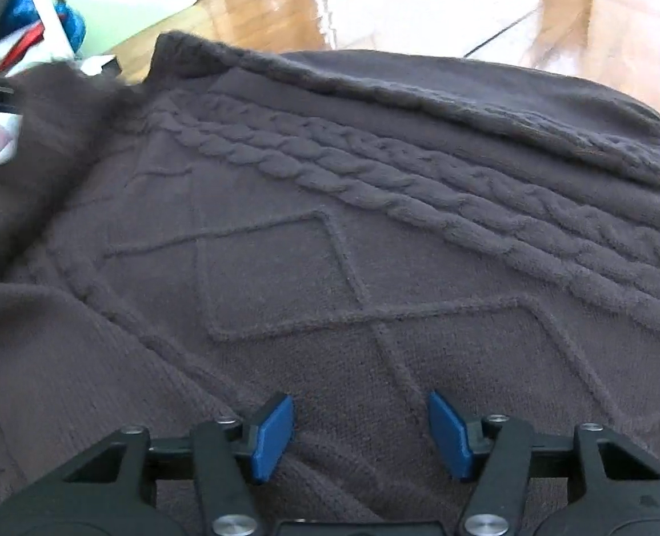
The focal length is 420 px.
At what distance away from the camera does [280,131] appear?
29.0cm

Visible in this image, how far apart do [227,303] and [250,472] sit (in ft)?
0.408

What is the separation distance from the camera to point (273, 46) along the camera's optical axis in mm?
515

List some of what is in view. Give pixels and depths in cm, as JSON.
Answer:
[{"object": "sweater", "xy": [366, 265], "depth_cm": 20.3}]

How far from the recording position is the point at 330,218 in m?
0.226

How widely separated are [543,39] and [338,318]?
0.490m

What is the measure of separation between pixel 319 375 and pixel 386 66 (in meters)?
0.321

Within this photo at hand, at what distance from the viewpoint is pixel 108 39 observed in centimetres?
80.2

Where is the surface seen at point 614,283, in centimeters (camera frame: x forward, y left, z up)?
(16.8, -13.3, -0.4)

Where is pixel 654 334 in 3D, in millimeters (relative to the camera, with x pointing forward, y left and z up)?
(149, -146, -26)

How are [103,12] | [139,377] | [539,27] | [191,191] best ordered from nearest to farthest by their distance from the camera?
[139,377] < [191,191] < [539,27] < [103,12]

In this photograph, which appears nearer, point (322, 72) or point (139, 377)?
point (139, 377)

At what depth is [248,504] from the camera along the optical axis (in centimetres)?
6.0

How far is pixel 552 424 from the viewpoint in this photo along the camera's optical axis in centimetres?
13.8

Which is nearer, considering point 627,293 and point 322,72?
point 627,293

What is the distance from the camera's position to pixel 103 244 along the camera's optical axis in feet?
0.824

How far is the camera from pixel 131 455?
0.248 feet

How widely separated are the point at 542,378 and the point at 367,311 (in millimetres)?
81
